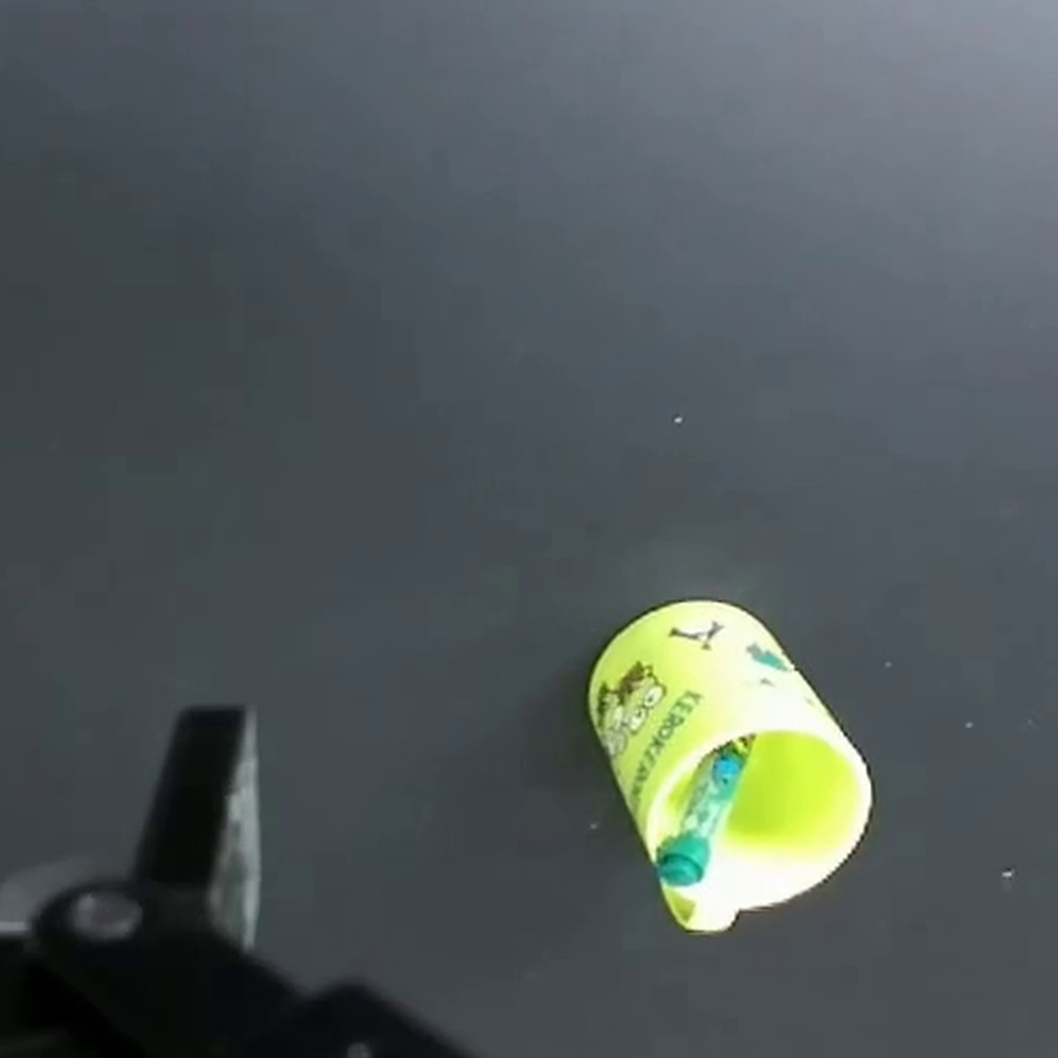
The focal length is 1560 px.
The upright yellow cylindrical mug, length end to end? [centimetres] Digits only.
12.5

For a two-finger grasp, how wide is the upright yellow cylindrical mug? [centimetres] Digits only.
8.2

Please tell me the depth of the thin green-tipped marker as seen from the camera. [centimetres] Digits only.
58.8

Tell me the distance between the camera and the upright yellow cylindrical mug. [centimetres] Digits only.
60.3

